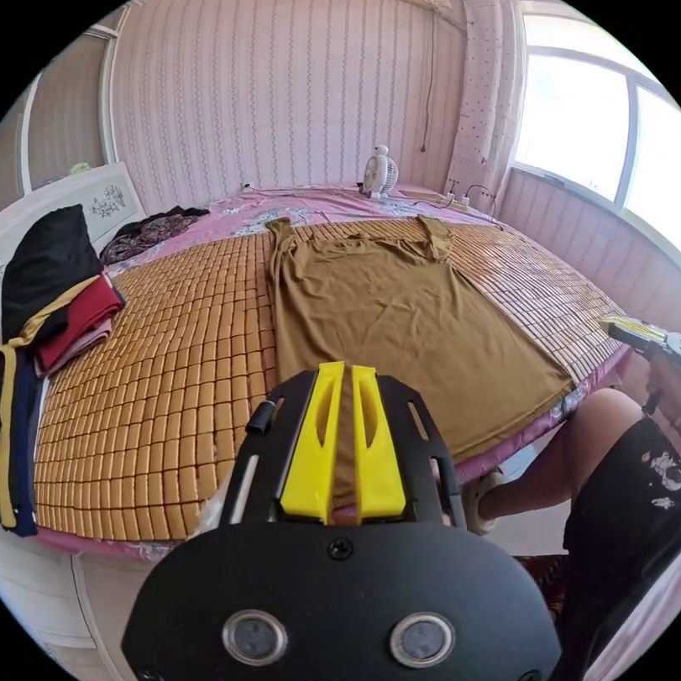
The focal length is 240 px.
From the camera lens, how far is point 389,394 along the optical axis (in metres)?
0.098

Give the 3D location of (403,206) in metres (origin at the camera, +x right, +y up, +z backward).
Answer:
(0.317, 0.701, -1.101)

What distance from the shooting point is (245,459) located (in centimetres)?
6.9

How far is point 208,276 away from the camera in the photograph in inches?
21.28

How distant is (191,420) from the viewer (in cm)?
26.0

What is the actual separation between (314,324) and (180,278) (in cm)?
44.7

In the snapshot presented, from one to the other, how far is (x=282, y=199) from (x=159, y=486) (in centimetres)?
138.6

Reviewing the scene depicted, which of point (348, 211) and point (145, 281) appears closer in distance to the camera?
point (145, 281)

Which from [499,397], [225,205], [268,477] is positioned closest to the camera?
[268,477]

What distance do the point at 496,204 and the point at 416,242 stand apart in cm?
143.9

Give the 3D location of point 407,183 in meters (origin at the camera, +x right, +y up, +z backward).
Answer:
(0.565, 1.380, -1.778)

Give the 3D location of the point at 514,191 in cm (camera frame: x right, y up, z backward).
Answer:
(129.7, 117.5, -131.4)

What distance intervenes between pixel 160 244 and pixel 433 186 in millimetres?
2140

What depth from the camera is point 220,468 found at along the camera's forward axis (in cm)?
22.0

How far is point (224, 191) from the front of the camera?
1.538 meters

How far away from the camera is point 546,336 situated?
1.294ft

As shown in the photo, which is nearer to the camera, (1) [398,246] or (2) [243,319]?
(2) [243,319]

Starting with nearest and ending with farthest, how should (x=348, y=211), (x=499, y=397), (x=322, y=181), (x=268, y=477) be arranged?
(x=268, y=477)
(x=499, y=397)
(x=348, y=211)
(x=322, y=181)

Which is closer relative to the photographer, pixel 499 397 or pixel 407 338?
pixel 499 397

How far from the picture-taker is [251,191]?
155.1cm

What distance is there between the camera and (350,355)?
34.2 cm

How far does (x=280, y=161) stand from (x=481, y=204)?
1547 millimetres

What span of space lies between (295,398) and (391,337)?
0.957 feet
